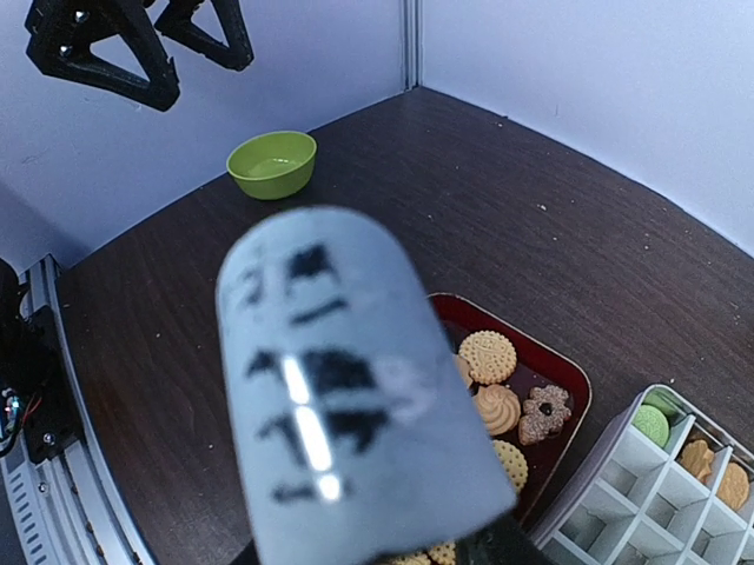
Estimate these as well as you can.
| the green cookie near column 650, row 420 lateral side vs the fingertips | Right |
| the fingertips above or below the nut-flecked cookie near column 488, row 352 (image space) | Below |
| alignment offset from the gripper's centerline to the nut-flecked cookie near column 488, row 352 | Right by 83 millimeters; down by 93 millimeters |
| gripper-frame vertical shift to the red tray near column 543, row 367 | Down by 103 millimeters |
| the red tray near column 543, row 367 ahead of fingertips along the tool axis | 189 millimeters |
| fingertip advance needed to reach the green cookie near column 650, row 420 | 118 millimeters |
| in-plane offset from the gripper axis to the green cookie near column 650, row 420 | Right by 201 millimeters; down by 109 millimeters |
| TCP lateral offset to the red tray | Right by 130 millimeters |
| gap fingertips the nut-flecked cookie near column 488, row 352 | 236 millimeters |
